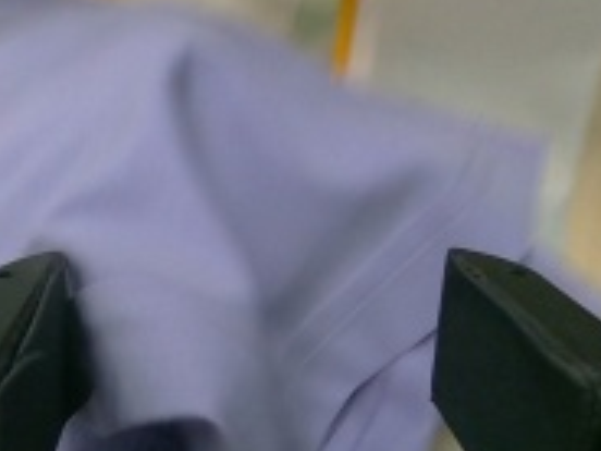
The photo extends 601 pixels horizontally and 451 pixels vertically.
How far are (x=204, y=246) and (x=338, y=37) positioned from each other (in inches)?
8.09

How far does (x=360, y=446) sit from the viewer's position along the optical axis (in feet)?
0.550

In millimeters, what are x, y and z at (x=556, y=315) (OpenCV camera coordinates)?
(29, 11, 88)

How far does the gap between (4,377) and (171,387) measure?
0.023m

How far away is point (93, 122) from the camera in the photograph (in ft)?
0.412

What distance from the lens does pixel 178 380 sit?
0.086 m

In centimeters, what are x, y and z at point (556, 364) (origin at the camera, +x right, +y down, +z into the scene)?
(2.6, 1.5, 7.8)

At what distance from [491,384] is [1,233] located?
2.99 inches

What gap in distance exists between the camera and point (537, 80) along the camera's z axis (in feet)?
0.981

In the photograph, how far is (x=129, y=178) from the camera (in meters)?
0.116

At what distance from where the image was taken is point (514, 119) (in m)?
0.282

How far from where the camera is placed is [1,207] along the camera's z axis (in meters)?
0.112

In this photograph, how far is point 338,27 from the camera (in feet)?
0.989

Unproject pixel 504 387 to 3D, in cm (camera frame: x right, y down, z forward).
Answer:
(2.4, 1.9, 8.8)

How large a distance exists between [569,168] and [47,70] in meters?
0.196

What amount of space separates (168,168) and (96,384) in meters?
0.042

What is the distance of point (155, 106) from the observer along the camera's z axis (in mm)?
127
